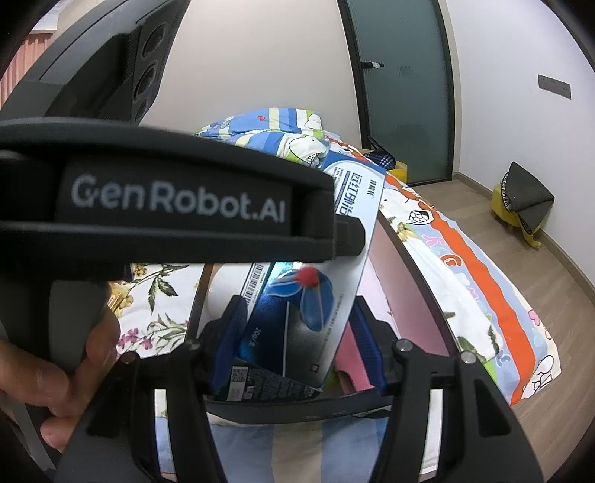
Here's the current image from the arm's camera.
distance camera the spot at pixel (312, 114)

Its depth is about 122.2 centimeters.

What distance is the spot at pixel (278, 90) from the camera at?

Close to 116.2 centimeters.

Which is further into the scene, the spot at pixel (139, 391) or the spot at pixel (447, 144)?

The spot at pixel (447, 144) is deeper.

